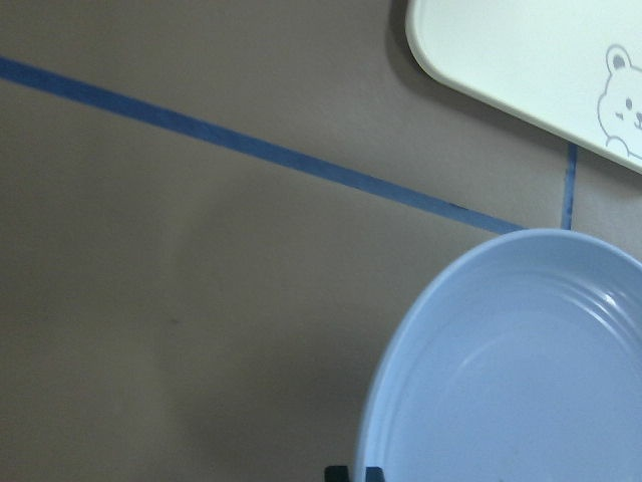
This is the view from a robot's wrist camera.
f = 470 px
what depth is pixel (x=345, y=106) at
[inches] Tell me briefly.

The camera is 10.4 in from pixel (x=345, y=106).

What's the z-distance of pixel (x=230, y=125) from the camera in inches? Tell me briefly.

I'd estimate 9.3 in.

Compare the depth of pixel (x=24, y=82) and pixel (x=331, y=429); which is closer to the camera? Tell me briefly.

Should be pixel (x=24, y=82).

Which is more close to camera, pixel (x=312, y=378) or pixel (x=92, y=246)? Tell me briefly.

Pretty sure it's pixel (x=92, y=246).

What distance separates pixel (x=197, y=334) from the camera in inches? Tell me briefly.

Somewhere near 8.7 in.

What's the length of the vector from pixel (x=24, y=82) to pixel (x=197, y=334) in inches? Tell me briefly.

About 5.3 in.

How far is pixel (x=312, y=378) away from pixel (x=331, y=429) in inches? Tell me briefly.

~1.2 in

